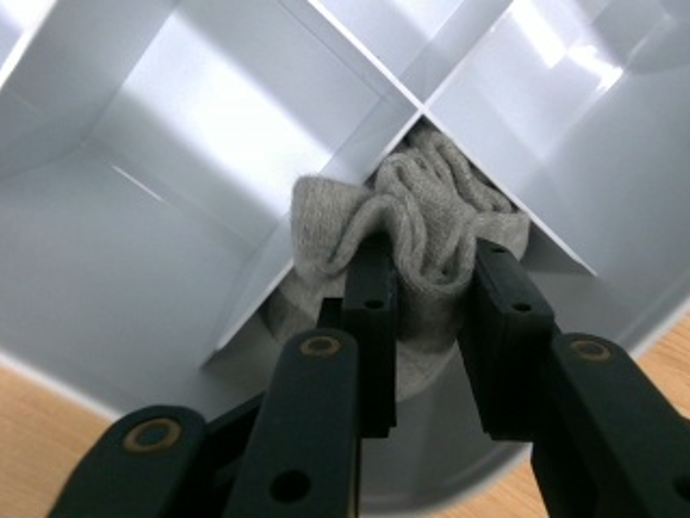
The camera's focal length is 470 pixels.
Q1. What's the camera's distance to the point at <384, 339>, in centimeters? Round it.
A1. 7 centimeters

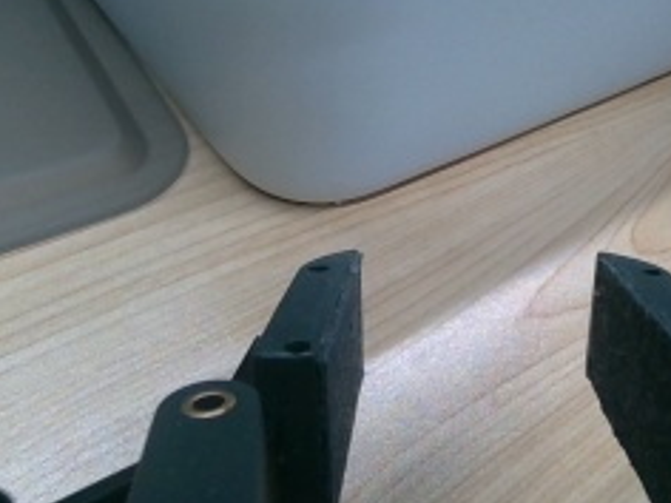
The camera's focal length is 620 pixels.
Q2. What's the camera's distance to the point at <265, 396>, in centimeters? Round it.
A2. 7 centimeters

